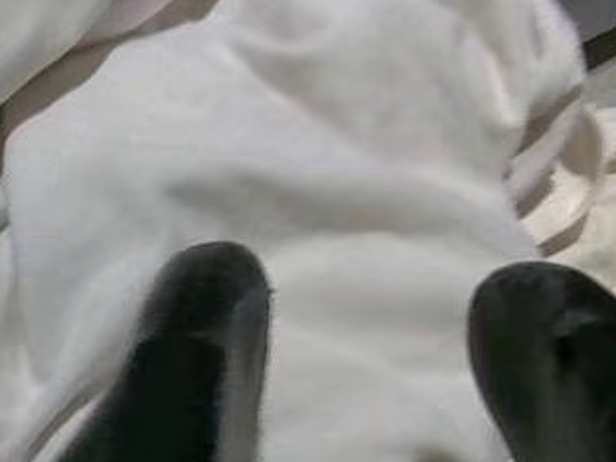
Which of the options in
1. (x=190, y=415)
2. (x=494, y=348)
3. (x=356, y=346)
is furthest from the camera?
(x=356, y=346)

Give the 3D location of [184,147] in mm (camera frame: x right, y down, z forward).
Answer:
(-25, -17, 159)

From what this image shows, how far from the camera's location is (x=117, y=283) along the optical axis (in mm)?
147

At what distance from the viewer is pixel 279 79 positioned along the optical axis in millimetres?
177

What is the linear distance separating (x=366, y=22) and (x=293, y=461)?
4.31 inches

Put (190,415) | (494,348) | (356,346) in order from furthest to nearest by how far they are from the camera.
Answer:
(356,346) → (494,348) → (190,415)

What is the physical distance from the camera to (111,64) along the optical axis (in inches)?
6.77

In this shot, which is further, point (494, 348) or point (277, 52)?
point (277, 52)

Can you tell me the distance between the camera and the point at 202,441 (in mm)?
65

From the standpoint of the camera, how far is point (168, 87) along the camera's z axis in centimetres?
16.7

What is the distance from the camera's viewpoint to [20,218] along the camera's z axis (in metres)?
0.150

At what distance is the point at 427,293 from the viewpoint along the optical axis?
165 mm

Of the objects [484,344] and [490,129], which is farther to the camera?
[490,129]

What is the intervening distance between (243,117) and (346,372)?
56 mm

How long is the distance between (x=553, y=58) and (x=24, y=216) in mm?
134

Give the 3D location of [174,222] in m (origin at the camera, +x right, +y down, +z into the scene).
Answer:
(-0.026, -0.002, 0.156)

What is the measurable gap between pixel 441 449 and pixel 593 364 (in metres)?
0.070

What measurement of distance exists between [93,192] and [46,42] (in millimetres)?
35

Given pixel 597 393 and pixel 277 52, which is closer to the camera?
pixel 597 393

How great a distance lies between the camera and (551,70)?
201 millimetres

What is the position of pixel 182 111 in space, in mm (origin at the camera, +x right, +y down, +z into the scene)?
(-26, -24, 163)

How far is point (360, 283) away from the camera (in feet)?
0.535

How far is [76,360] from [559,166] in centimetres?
12.5
